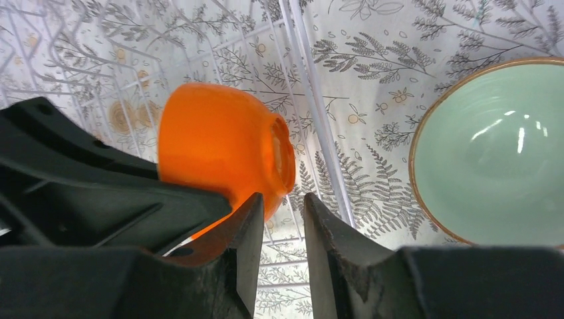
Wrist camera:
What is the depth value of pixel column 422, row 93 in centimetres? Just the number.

23.4

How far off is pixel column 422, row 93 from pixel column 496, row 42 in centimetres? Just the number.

6.0

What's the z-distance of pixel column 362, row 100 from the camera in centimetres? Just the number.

25.0

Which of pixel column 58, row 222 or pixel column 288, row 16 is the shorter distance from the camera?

pixel column 58, row 222

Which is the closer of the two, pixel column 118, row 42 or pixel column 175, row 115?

pixel column 175, row 115

